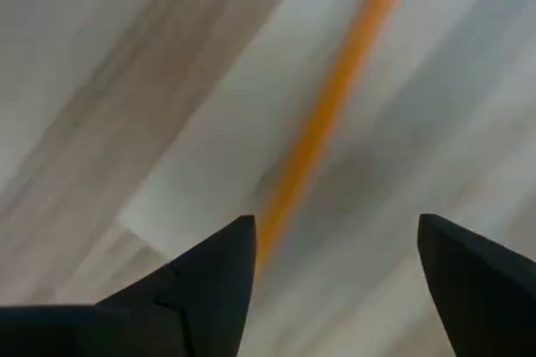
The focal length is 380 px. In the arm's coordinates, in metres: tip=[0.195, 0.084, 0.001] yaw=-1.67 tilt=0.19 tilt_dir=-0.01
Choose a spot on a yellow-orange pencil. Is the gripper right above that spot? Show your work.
Yellow-orange pencil: at (322, 116)
Spot straight below the gripper: (333, 215)
Error right in the picture: about -0.004 m
Error up in the picture: about 0.033 m
Picture right, in the arm's axes = (cos(yaw), sin(yaw)) = (cos(-1.67), sin(-1.67)) = (-0.099, -0.995)
Picture up, in the arm's axes = (-sin(yaw), cos(yaw)) = (0.995, -0.099)
Move = error right * picture right + error up * picture up = -0.004 * (-0.099, -0.995) + 0.033 * (0.995, -0.099) = (0.033, 0.001) m
New position = tip + move = (0.195, 0.084) + (0.033, 0.001) = (0.228, 0.085) m
Length of the move = sqrt(0.033^2 + 0.001^2) = 0.033 m
Lined up (within 0.02 m)? 0.033 >= 0.02, so no
